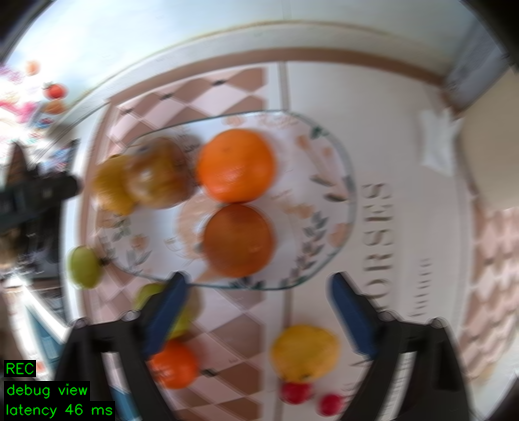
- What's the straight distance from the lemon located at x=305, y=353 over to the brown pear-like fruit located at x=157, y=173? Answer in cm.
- about 17.8 centimetres
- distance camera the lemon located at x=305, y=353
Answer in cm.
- about 12.0 centimetres
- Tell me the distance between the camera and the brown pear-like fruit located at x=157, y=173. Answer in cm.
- about 14.2 centimetres
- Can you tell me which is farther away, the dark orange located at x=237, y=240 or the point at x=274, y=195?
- the point at x=274, y=195
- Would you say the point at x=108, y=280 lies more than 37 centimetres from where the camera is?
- nope
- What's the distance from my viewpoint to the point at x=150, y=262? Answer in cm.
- about 18.3 centimetres
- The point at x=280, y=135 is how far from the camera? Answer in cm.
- about 17.5 centimetres
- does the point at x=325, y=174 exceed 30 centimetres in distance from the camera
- nope
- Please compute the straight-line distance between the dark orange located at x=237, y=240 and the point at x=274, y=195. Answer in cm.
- about 6.7 centimetres
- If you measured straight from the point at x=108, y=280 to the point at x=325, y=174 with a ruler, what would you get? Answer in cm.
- about 29.8 centimetres
